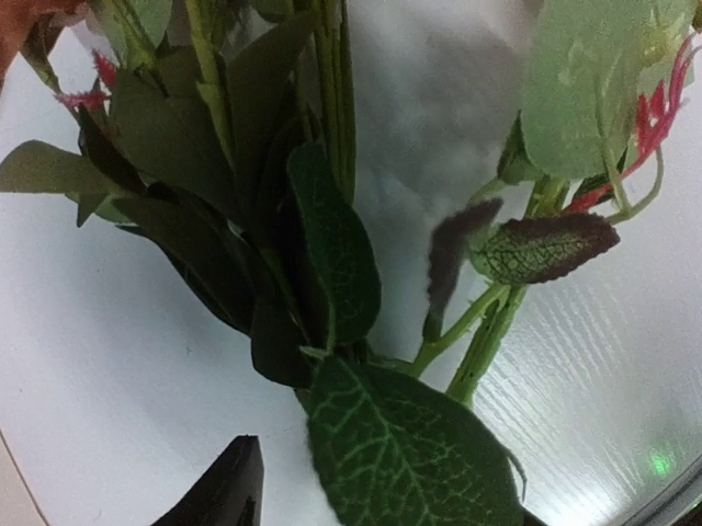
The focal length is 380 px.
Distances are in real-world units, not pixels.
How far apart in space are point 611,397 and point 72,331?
20.0 centimetres

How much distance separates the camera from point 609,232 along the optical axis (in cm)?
6.0

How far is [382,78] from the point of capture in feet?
0.322

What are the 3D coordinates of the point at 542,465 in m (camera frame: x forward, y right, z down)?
(0.106, 0.069, 0.070)

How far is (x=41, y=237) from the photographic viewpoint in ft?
0.391

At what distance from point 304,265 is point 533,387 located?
0.083 meters

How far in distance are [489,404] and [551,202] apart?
0.066m

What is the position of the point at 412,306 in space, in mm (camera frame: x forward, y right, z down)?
(105, 20, 12)

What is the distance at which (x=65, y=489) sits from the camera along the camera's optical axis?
139mm

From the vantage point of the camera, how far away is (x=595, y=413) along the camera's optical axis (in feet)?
0.334

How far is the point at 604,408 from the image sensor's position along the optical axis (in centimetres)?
10.1

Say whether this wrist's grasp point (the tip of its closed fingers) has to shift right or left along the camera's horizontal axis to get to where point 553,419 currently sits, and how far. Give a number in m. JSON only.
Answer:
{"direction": "right", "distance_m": 0.067}

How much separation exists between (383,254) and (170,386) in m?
0.086

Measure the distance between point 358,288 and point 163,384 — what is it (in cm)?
8.9

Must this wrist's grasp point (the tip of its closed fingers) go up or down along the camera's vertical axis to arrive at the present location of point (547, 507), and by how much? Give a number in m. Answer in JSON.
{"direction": "down", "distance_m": 0.041}

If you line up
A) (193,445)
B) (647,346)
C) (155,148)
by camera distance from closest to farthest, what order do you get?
(155,148) → (647,346) → (193,445)

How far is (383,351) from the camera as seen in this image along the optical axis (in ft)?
0.353

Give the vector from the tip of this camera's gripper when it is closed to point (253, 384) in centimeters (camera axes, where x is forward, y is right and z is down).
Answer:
(2.0, -3.1, -1.3)

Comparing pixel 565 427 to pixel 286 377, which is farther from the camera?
pixel 565 427

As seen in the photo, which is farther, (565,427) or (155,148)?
(565,427)

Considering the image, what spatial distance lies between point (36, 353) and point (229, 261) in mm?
133

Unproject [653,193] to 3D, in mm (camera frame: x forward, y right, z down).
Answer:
(91, 99, -22)

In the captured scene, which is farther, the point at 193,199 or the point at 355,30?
the point at 355,30

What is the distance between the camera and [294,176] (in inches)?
2.54

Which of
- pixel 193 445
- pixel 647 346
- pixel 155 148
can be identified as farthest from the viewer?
pixel 193 445

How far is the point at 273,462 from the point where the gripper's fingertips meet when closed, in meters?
0.040

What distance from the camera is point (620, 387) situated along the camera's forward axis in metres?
0.100
